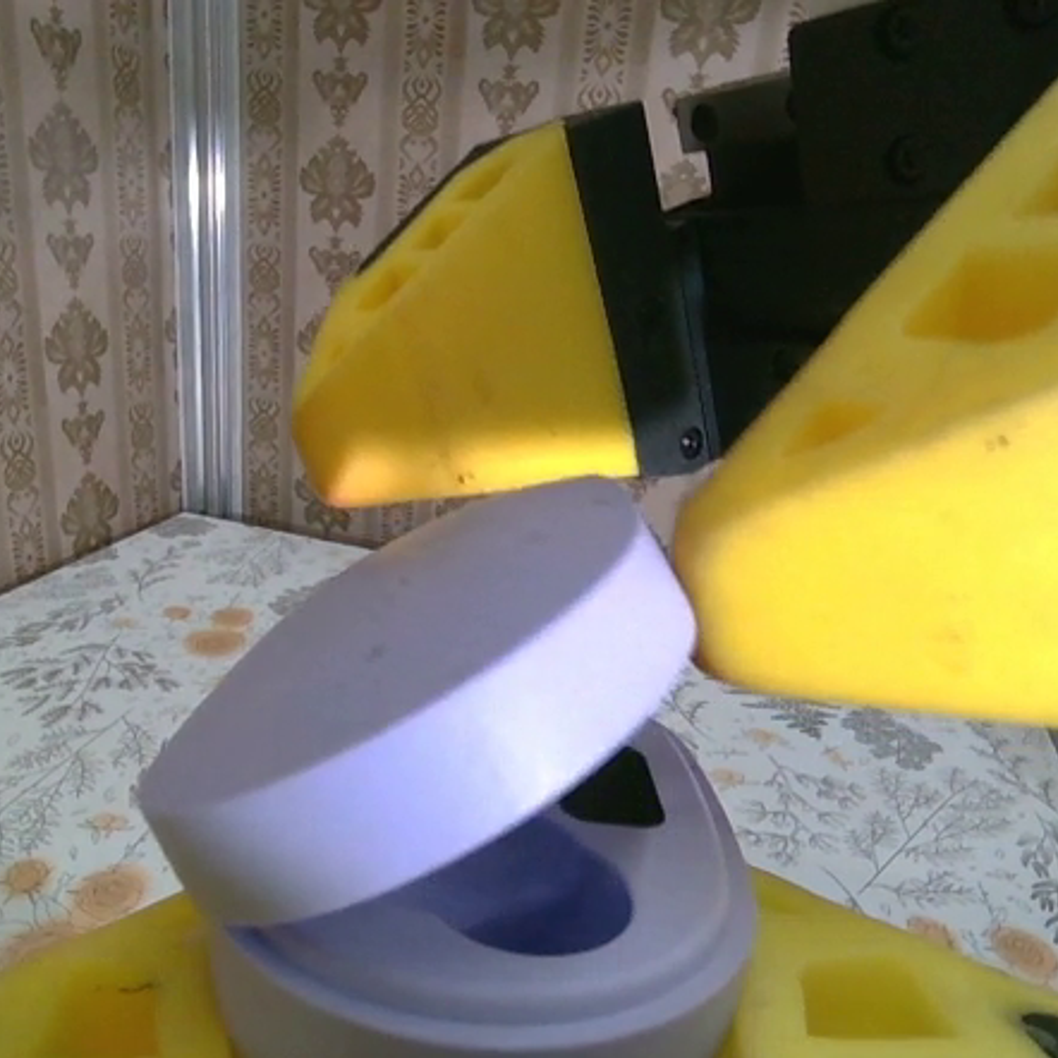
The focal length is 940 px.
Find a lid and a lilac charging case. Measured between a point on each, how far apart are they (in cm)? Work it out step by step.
Lid: at (467, 671), depth ≈ 5.5 cm
Lilac charging case: at (429, 1018), depth ≈ 5.4 cm
Offset in the image plane ≈ 2.0 cm
Depth offset = 5.5 − 5.4 = 0.1 cm
Straight-line distance = √(offset in the image plane² + depth offset²) = √(2.0² + 0.1²) = 2.0 cm
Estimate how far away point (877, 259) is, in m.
0.133
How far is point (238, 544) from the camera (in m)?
0.795
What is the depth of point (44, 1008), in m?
0.064
